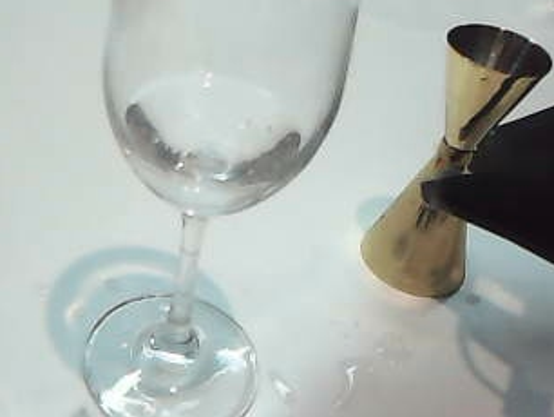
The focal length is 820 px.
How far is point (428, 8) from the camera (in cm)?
65.7
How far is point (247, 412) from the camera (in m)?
0.333
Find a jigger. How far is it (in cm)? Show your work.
Position in the image: (415, 247)
Edges: (401, 288), (506, 31)
Apparent span = √((506 - 401)² + (288 - 31)²) = 278 px
Actual span ≈ 13.2 cm
Depth = focal length × actual span / apparent span = 820 × 13.2 / 278 = 38.9 cm
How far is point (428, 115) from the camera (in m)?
0.530
